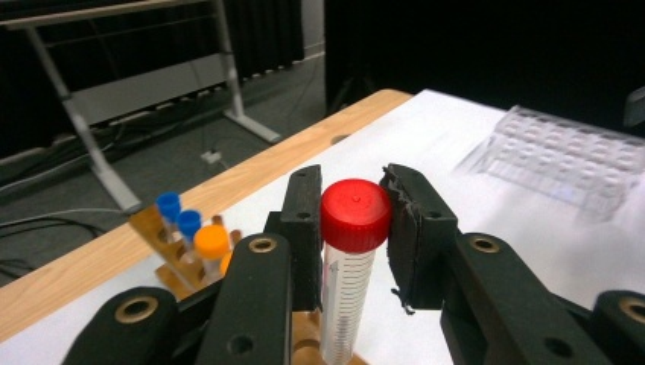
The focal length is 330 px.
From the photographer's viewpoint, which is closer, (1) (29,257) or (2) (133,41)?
(1) (29,257)

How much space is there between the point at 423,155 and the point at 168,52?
6.018 ft

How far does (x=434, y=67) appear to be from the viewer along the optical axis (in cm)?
122.3

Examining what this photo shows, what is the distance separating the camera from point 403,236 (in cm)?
8.4

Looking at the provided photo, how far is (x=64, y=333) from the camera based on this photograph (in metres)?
0.29

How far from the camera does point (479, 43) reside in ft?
3.39

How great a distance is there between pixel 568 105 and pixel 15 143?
231.8cm

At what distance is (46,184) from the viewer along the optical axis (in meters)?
1.50

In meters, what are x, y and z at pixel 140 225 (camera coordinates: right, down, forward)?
(-0.148, 0.036, 0.270)

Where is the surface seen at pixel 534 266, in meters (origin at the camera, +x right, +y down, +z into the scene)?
(0.216, 0.086, 0.332)

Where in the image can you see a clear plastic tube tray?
[568,160]

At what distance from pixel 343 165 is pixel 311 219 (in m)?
0.41

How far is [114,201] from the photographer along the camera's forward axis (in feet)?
4.58

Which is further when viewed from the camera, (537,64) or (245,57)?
(245,57)

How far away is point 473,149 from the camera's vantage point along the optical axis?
0.51 metres

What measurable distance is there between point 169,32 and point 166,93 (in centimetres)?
45.2

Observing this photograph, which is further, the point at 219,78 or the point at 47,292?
the point at 219,78

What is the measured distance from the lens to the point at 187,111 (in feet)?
6.71

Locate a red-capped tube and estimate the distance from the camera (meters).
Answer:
(353,221), 0.089 meters
